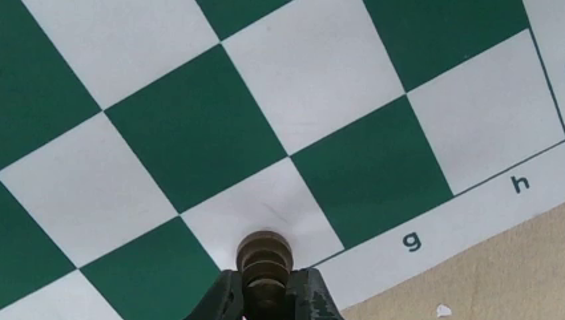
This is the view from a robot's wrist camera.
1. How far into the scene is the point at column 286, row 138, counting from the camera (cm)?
16.2 centimeters
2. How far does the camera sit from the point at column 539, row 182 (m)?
0.172 meters
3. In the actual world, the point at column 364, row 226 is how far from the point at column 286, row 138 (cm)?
3.8 centimeters
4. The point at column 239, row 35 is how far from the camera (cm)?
14.9 centimeters
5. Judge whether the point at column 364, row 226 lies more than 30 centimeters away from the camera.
Nope
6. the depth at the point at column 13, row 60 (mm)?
149 millimeters
